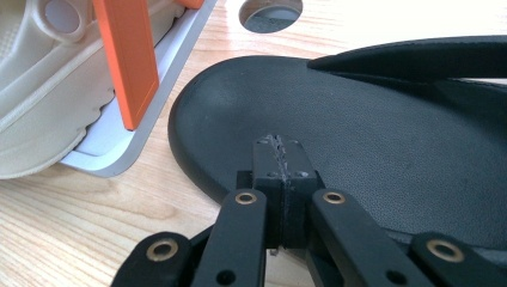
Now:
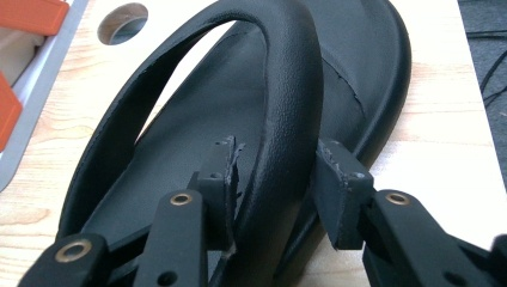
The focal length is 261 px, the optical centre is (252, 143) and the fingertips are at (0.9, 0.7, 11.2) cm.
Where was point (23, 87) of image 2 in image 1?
[161, 59]
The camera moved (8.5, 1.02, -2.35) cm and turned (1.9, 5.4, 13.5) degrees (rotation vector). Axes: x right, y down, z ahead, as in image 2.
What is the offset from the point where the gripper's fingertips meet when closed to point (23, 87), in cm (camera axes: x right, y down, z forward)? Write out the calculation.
Match in image 1: (161, 59)
Lens distortion: small
Without the rotation = (161, 59) rotated by (-1.9, -5.4, -13.5) degrees = (117, 92)
Parallax in x = 117 - 23 = 94 px
Pixels from centre = 117 - 252 = -135 px
Depth = (focal length * move right - pixels from centre * move ahead) / parallax = (261 * 8.5 - (-135) * (-2.35)) / 94 = (2218.5 - 317.25) / 94 = 1901.25 / 94 = 20.2 cm
Right of the camera: about -18.0 cm
Down from the camera: about -4.3 cm
Offset = (right, down, depth) - fingertips = (-18.0, -4.3, 20.2) - (0.9, 0.7, 11.2) = (-18.9, -5.0, 9.0) cm
Between the fingers? no
